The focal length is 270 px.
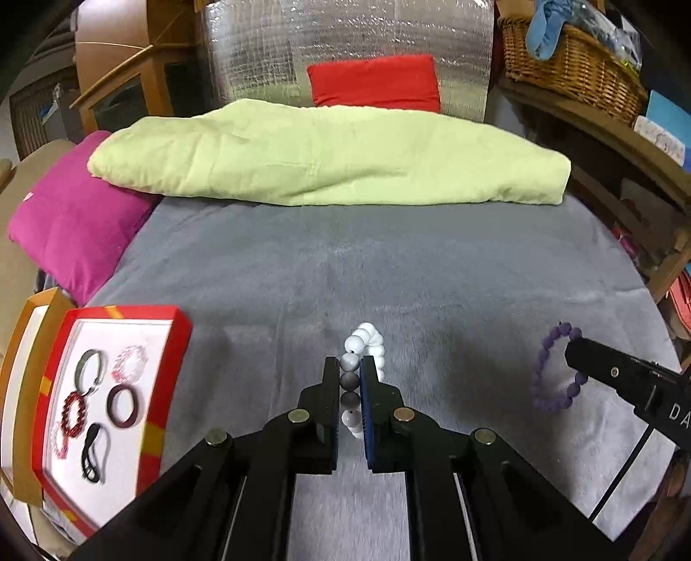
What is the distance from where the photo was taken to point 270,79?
25.81 inches

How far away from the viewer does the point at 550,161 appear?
0.327m

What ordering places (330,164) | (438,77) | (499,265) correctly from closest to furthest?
1. (499,265)
2. (330,164)
3. (438,77)

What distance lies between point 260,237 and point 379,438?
0.310m

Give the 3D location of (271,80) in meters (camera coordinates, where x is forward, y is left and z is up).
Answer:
(0.658, 0.254, 0.739)

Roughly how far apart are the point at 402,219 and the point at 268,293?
200 millimetres

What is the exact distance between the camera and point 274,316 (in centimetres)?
25.0

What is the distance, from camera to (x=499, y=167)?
1.129 feet

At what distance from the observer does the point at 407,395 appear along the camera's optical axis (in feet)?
0.630

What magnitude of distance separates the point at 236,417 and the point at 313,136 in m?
0.371

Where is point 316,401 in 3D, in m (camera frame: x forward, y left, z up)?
(0.090, 0.010, -0.038)

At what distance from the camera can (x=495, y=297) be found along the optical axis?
0.809 feet

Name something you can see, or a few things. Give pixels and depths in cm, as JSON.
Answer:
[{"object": "red box", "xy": [129, 317], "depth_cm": 23.4}, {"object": "grey bed", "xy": [432, 268], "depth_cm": 27.8}]

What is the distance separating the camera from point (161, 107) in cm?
50.4

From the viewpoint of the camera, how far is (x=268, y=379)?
20.9 cm

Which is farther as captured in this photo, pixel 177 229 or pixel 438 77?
pixel 438 77

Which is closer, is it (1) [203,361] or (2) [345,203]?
(1) [203,361]

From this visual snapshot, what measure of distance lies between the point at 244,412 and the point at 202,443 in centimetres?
14.0
